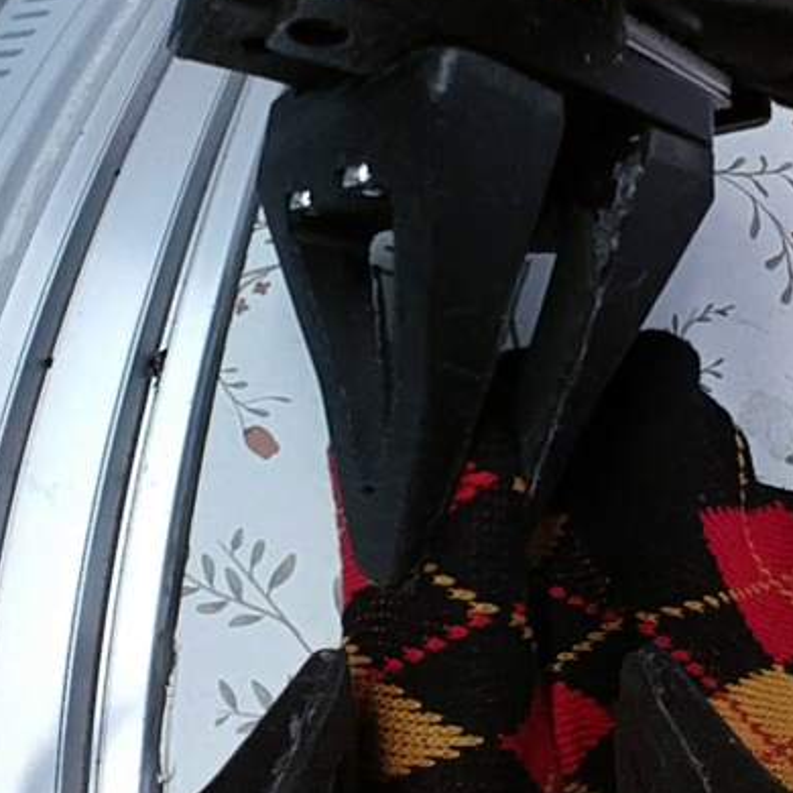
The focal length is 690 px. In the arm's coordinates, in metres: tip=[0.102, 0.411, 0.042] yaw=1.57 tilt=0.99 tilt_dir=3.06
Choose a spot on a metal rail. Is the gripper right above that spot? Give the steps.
Metal rail: at (49, 450)
Spot straight below the gripper: (488, 677)
Error right in the image ≈ -0.093 m
Error up in the image ≈ 0.042 m
Image right, in the arm's axes = (cos(yaw), sin(yaw)) = (cos(1.57), sin(1.57)) = (0.001, 1.000)
Image up, in the arm's axes = (-sin(yaw), cos(yaw)) = (-1.000, 0.001)
Move = error right * image right + error up * image up = -0.093 * (0.001, 1.000) + 0.042 * (-1.000, 0.001) = (-0.042, -0.093) m
Goal = tip + move = (0.102, 0.411) + (-0.042, -0.093) = (0.060, 0.318) m
Distance to move = sqrt((-0.042)^2 + (-0.093)^2) = 0.102 m
Lined up (within 0.02 m)? 0.102 >= 0.02, so no
